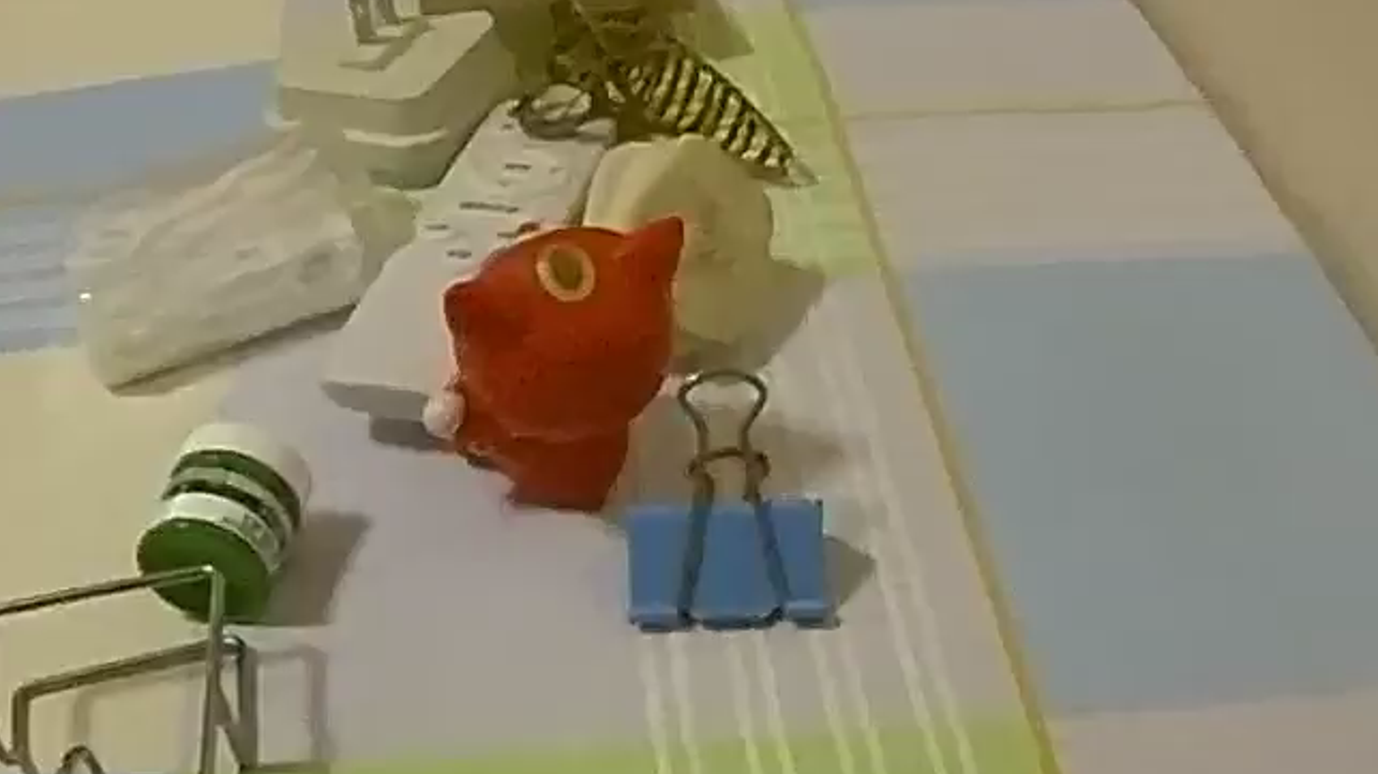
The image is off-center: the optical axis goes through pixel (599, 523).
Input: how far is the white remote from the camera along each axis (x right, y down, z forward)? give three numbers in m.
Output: (-0.027, -0.095, 0.426)
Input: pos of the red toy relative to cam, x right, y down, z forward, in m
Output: (-0.012, -0.038, 0.311)
